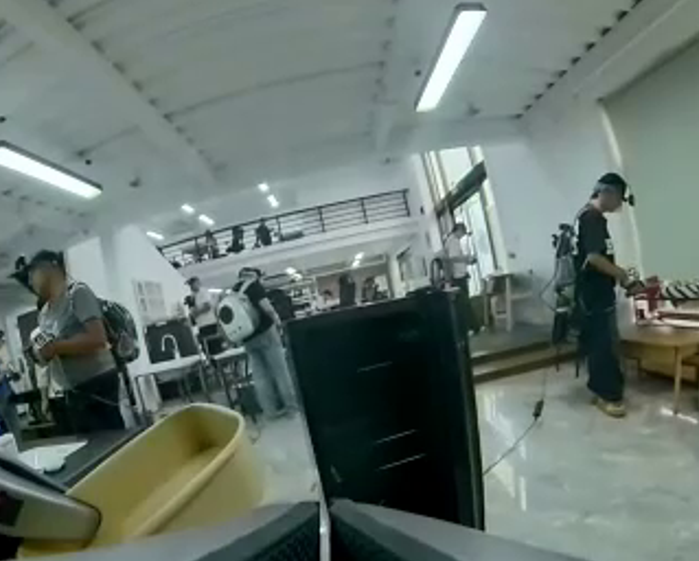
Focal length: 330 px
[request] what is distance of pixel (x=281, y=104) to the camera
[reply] 2.82 m
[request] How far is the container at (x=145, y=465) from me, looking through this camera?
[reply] 0.20 m
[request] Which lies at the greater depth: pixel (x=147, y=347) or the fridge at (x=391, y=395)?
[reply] pixel (x=147, y=347)
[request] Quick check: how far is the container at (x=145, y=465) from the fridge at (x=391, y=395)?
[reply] 0.72 m
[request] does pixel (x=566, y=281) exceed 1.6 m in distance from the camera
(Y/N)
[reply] Y
